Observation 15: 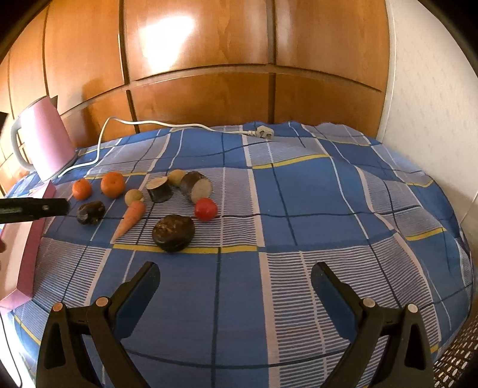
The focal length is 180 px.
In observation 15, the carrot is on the left.
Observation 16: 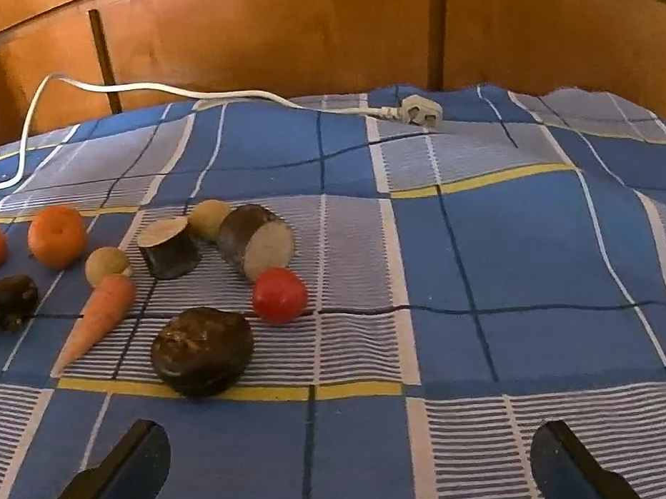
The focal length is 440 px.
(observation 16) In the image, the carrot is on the left.
